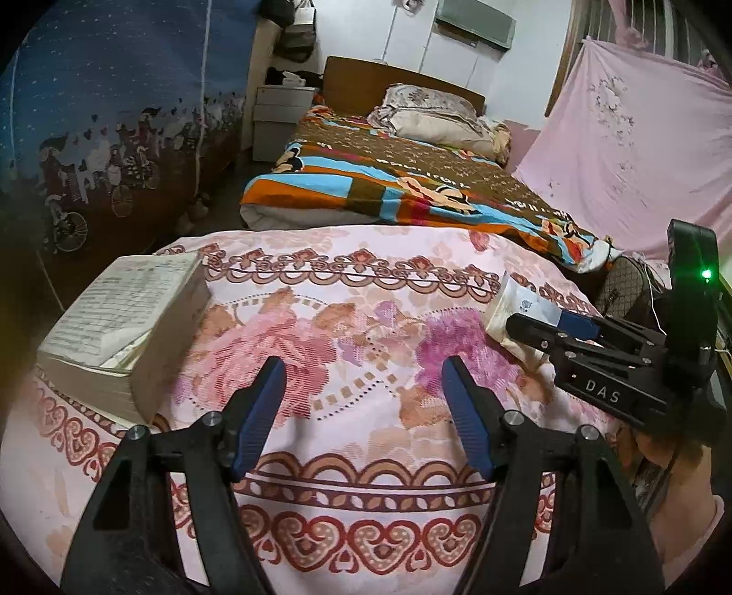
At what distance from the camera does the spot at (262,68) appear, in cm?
About 146.8 centimetres.
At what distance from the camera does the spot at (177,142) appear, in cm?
About 69.2 centimetres.
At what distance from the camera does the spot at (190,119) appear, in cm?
About 72.3 centimetres.
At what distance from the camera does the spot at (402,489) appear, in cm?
About 10.0 centimetres.
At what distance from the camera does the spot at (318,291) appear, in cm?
About 19.8 centimetres.
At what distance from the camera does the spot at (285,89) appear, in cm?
About 153.8 centimetres.
